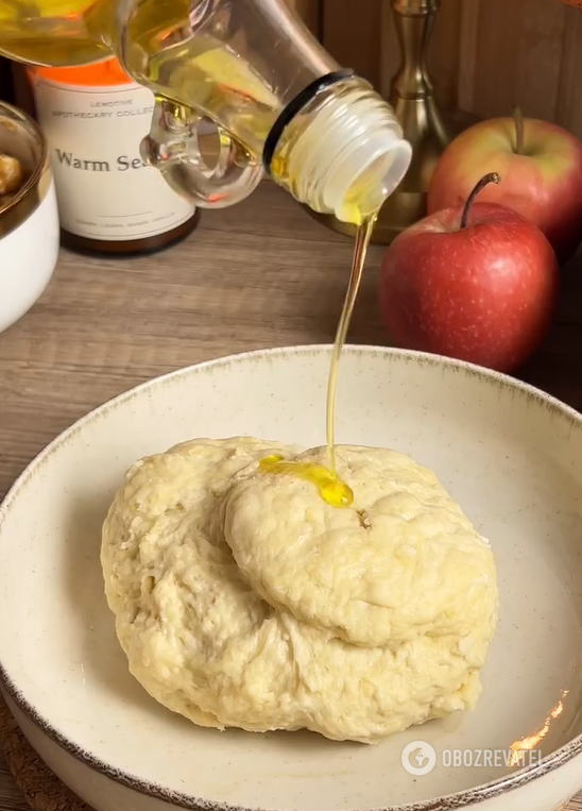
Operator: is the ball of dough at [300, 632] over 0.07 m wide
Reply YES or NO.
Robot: YES.
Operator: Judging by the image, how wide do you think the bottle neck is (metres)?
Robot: About 0.040 m.
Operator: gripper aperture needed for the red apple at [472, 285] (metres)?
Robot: About 0.077 m.
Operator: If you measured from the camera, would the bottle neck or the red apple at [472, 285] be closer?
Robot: The bottle neck.
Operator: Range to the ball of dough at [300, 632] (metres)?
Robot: About 0.501 m.
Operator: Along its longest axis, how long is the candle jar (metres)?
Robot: About 0.096 m.
